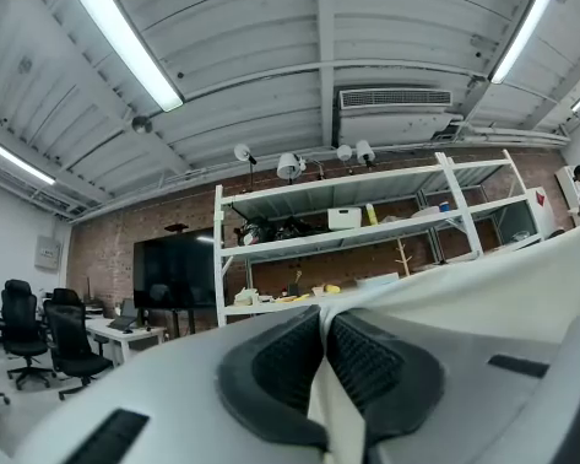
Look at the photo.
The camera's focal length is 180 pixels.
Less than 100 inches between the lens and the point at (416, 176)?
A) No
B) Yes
B
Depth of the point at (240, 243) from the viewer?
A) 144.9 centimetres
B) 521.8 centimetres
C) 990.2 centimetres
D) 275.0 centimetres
A
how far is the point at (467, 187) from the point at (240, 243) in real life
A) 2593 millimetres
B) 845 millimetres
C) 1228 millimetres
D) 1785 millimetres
A
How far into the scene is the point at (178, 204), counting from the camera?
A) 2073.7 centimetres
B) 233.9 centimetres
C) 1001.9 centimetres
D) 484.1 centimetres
B
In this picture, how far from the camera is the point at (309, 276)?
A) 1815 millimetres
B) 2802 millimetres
A
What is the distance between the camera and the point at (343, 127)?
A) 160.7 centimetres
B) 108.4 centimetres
A
